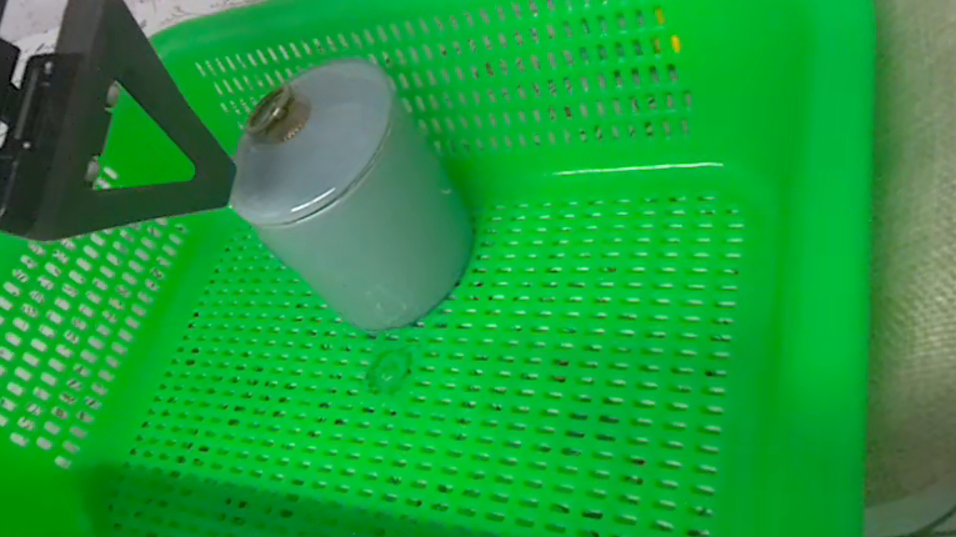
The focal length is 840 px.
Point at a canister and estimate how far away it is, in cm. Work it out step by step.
Pixel: (346, 195)
Edge pixels: (277, 88), (419, 316)
Span in the image = sqrt((419 - 277)**2 + (316 - 88)**2) = 269 px
Real span ~ 10.9 cm
Distance = focal length * real span / span in the image = 840 * 10.9 / 269 = 34.0 cm
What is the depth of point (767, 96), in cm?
30.4
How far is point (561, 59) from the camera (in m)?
0.348
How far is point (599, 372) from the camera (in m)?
0.324
